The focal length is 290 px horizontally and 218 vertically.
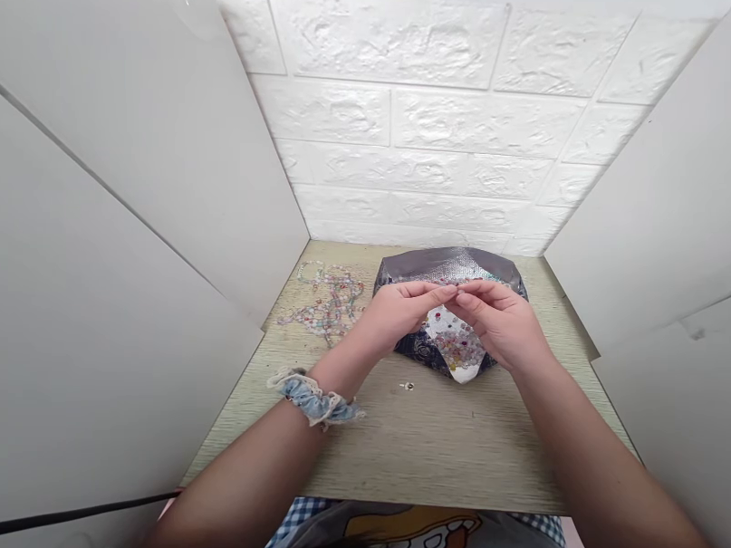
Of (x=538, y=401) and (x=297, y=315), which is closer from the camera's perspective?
(x=538, y=401)

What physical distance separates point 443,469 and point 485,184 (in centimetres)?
40.8

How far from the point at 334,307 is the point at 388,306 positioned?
157 mm

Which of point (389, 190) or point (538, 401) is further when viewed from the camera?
point (389, 190)

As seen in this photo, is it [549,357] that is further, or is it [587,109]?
[587,109]

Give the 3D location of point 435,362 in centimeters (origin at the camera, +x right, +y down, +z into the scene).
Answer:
(7.7, 12.9, 30.9)

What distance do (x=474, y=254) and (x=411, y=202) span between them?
0.438ft

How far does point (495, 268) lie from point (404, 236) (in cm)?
16.2

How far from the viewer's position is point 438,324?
1.199 feet

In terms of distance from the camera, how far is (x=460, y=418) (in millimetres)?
280

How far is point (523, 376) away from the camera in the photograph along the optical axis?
0.753 feet

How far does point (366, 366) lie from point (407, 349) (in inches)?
3.72

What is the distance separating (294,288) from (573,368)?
384mm

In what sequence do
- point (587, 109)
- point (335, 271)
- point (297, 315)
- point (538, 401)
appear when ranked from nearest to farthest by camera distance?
point (538, 401) → point (587, 109) → point (297, 315) → point (335, 271)

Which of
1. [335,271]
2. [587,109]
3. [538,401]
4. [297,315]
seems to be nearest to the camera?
[538,401]

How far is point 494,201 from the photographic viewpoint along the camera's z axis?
14.87 inches

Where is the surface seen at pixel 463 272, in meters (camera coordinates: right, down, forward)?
(0.145, -0.004, 0.413)

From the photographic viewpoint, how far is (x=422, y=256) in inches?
16.15

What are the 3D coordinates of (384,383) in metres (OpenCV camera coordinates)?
(0.021, 0.158, 0.315)

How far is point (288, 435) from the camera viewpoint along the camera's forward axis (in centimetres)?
22.1

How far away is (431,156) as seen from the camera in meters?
0.34

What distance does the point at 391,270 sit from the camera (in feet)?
1.39

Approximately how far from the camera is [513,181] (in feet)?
1.12
